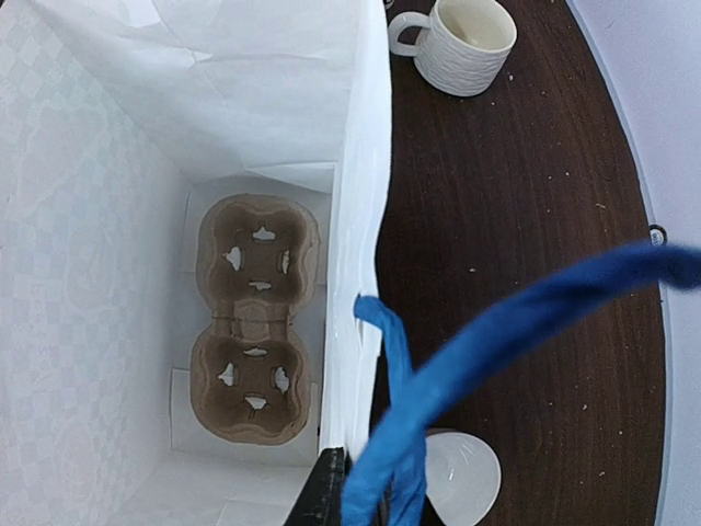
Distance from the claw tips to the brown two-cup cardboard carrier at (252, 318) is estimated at 0.236 metres.
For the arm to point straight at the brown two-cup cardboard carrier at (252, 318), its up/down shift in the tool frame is 0.083 metres down.
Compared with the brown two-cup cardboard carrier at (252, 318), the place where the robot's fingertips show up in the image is lower.
